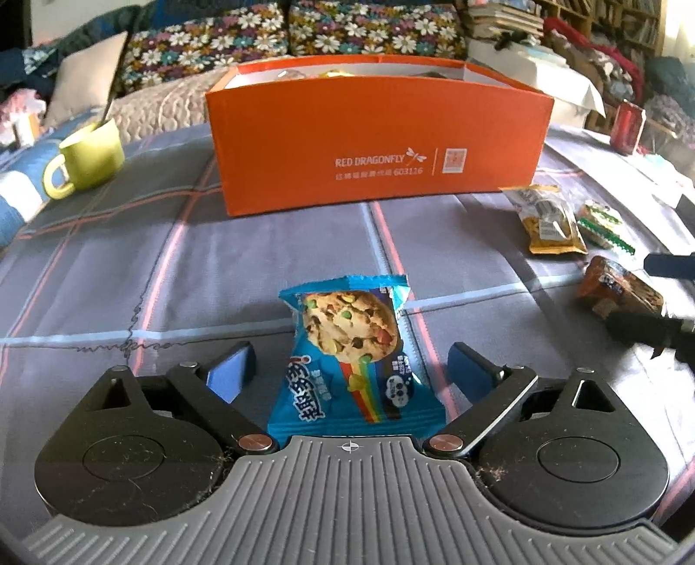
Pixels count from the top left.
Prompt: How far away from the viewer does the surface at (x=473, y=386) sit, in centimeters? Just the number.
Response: 11.5

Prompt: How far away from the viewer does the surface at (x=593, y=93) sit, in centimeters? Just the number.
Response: 84.2

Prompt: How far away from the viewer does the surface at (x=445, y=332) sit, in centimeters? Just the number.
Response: 17.2

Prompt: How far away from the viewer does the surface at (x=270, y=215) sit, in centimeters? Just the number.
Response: 24.8

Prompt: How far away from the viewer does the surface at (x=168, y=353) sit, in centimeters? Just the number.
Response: 15.5

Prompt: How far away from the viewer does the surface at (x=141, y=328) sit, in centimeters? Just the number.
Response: 16.6

